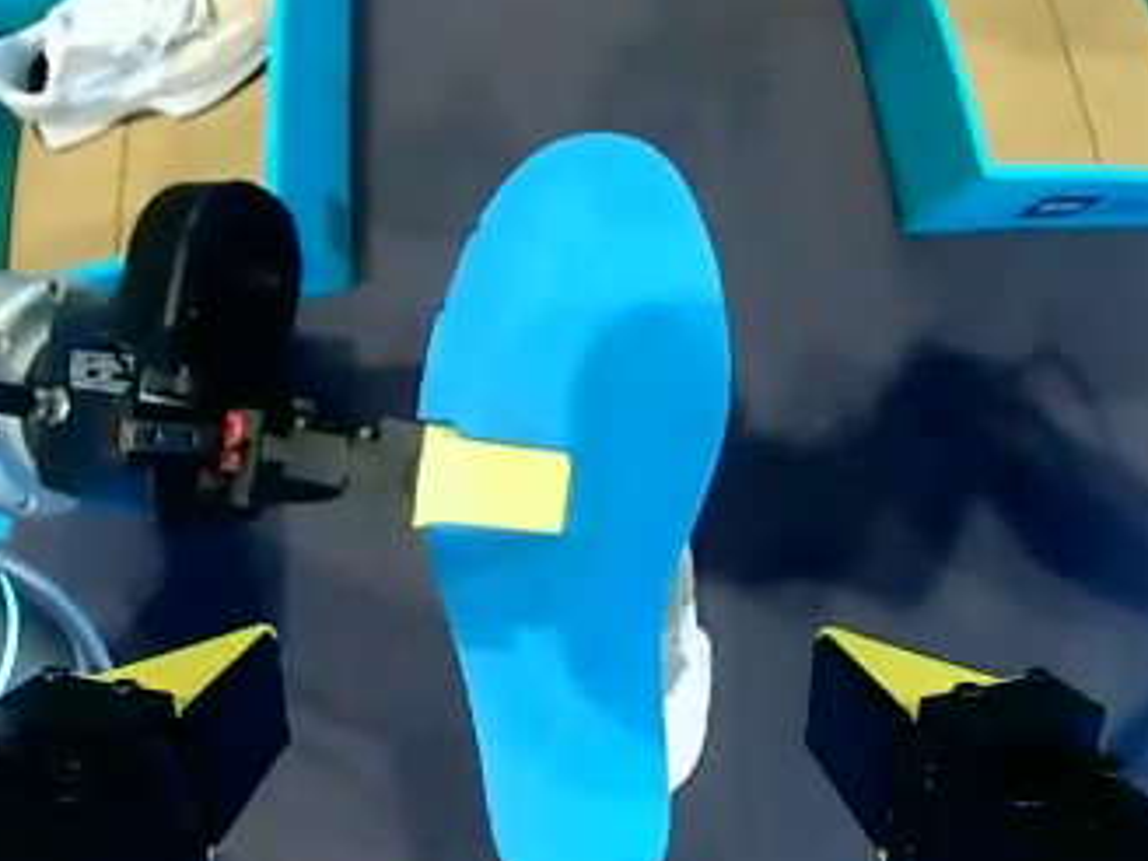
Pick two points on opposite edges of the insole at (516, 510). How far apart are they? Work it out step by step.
Real size: about 7.3 cm
Opposite edges: (419, 496), (689, 535)
Apparent size = sqrt((689 - 419)^2 + (535 - 496)^2) = 273 px
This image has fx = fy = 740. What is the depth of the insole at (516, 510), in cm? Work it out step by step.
Distance from the camera = focal length * real size / apparent size = 740 * 7.3 / 273 = 19.8 cm
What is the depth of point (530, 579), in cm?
20.0
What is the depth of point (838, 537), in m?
0.49
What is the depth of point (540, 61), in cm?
52.7
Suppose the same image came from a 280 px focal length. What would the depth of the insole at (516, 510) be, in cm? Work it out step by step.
Distance from the camera = focal length * real size / apparent size = 280 * 7.3 / 273 = 7.5 cm
